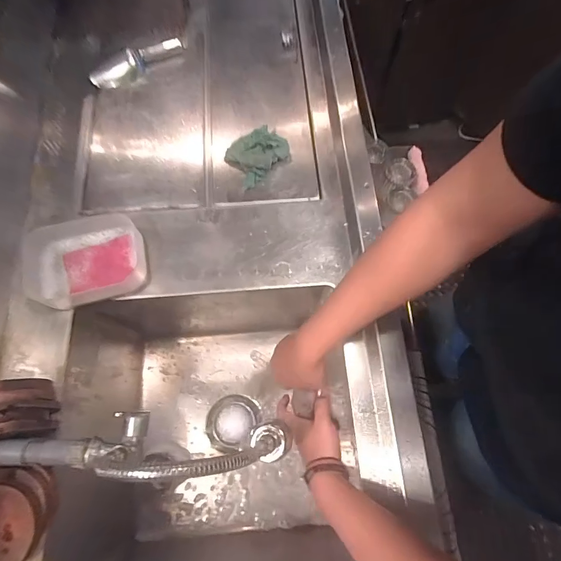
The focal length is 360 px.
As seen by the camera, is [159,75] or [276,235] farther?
[159,75]

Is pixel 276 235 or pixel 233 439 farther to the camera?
pixel 233 439

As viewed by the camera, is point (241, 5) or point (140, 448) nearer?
point (140, 448)

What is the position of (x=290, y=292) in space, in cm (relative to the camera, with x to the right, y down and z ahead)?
(1.5, 1.8, 56.3)

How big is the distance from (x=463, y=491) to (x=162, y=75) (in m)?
1.008

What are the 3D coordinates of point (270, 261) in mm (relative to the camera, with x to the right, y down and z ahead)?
(-16, -30, 565)

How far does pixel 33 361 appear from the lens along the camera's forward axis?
523mm

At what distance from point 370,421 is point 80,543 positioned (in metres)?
0.537

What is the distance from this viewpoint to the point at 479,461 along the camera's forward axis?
0.598 m

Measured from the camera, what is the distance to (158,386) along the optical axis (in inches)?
31.18

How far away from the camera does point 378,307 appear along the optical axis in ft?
1.349

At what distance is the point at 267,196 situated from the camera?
606 mm

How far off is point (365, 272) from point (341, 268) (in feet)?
0.520

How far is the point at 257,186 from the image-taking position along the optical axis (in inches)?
24.01

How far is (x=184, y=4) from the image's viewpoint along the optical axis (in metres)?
0.751

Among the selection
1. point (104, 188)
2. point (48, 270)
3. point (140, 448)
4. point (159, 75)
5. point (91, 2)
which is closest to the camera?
point (140, 448)

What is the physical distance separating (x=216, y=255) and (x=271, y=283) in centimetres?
9.9

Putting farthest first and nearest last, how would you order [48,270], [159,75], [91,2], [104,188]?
[91,2], [159,75], [104,188], [48,270]

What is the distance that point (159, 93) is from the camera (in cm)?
69.8

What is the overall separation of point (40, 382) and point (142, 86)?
1.836 feet

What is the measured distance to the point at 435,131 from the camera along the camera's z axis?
5.591ft

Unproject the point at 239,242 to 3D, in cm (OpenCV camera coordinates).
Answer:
(-6.5, -6.0, 57.6)

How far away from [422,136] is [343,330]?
1.607m
